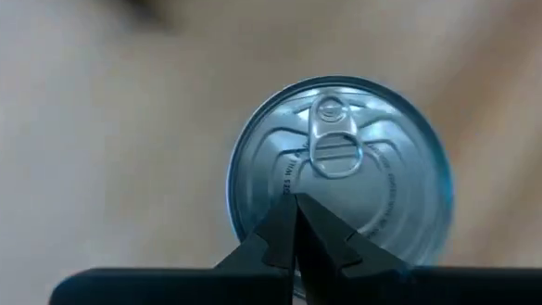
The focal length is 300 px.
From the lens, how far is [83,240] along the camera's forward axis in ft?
0.41

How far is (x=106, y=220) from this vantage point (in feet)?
0.41

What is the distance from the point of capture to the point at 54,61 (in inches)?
5.12

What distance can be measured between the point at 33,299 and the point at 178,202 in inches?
2.75

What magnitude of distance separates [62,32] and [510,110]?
21.2 cm

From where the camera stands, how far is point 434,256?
0.13 meters

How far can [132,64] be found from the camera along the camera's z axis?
0.13 metres

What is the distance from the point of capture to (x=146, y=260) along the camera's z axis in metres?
0.13

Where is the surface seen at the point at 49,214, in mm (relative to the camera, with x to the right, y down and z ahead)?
(-93, 26, 124)

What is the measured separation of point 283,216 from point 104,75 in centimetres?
10.4

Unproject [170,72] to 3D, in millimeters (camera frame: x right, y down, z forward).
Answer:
(-45, -36, 134)

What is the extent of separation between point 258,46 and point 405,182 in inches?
3.49

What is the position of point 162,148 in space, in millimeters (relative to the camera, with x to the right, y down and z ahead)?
(-47, -2, 131)

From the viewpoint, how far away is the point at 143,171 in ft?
0.42

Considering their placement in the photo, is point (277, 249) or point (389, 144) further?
point (389, 144)

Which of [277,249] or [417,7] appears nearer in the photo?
[277,249]

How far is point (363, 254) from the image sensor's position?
0.206ft

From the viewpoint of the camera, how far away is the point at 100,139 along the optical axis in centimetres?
12.9

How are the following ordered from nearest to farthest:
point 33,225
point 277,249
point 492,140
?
point 277,249
point 33,225
point 492,140

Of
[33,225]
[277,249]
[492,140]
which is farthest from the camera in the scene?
[492,140]

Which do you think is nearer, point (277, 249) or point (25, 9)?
point (277, 249)

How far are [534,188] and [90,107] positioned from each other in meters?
0.21
